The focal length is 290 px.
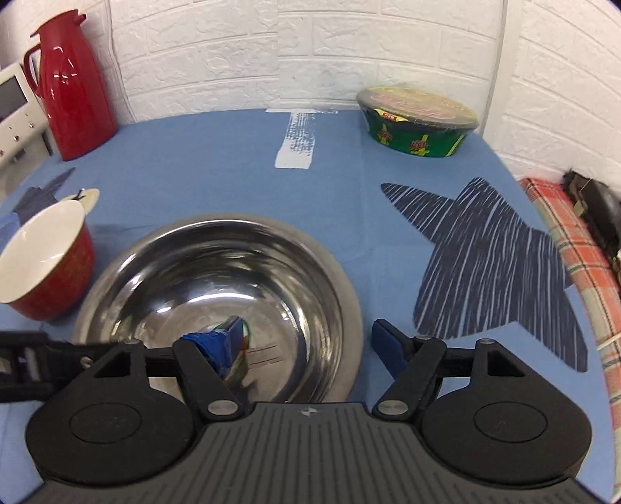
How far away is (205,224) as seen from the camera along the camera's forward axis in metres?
0.148

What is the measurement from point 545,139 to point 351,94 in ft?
1.280

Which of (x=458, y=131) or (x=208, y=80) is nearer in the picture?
(x=458, y=131)

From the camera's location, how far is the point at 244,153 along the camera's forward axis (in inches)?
12.84

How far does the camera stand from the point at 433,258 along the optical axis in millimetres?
206

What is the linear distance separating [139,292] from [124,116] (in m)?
0.532

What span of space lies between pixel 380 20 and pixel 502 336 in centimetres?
43.4

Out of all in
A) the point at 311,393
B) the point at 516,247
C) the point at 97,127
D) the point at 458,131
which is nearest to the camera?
the point at 311,393

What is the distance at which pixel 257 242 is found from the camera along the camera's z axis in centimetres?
14.9

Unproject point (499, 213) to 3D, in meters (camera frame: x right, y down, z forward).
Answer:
(0.191, -0.041, 0.245)

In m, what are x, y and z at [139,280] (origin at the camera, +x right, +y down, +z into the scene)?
(-0.094, 0.015, 0.140)

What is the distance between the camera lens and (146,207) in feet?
0.849

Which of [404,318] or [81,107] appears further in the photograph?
[81,107]

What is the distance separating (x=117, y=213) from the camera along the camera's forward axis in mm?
256

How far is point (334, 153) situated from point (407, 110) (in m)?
0.104

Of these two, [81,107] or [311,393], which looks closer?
[311,393]

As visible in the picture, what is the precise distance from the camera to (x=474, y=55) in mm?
324

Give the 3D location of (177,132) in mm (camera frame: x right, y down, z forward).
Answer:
(-212, -192, 397)

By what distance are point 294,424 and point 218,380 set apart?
0.027m

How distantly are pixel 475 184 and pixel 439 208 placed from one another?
8.0 cm

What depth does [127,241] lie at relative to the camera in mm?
226

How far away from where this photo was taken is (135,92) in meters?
0.427

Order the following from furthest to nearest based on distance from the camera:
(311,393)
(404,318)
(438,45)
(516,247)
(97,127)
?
(97,127) > (438,45) > (516,247) > (404,318) > (311,393)
